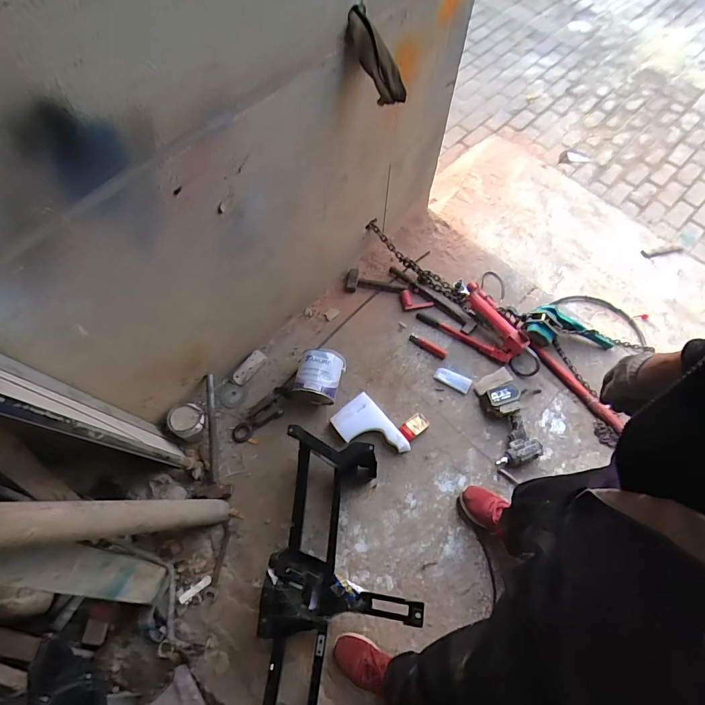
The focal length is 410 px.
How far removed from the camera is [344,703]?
113.1 cm

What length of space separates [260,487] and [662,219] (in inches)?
88.36

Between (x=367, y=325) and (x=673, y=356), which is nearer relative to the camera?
(x=673, y=356)

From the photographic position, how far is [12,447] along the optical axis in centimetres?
86.1

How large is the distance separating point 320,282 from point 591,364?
3.495ft

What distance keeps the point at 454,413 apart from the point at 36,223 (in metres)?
1.254

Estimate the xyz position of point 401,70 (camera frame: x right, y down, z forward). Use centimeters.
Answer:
(13.4, -76.8, 111.8)

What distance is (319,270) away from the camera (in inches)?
61.83

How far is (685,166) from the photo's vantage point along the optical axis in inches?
85.22

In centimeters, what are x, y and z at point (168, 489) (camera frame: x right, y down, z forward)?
(-58.3, 43.4, 130.0)

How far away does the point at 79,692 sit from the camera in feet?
2.653

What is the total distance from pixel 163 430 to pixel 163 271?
23.99 inches

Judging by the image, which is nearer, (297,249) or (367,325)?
(297,249)

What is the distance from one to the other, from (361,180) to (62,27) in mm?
936

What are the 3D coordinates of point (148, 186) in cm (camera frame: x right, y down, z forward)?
(-39.4, -32.2, 79.5)

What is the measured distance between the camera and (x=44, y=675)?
79.4cm

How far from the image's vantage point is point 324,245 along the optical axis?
4.921ft

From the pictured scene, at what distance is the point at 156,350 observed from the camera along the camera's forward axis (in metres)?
1.151

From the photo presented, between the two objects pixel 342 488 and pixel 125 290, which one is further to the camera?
pixel 342 488

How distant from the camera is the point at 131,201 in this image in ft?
2.594

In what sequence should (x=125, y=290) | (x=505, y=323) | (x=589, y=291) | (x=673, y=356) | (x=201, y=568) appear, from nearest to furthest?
(x=673, y=356) < (x=125, y=290) < (x=201, y=568) < (x=505, y=323) < (x=589, y=291)

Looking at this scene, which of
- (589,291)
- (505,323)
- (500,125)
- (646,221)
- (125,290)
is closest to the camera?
(125,290)

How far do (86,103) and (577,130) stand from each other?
2427mm
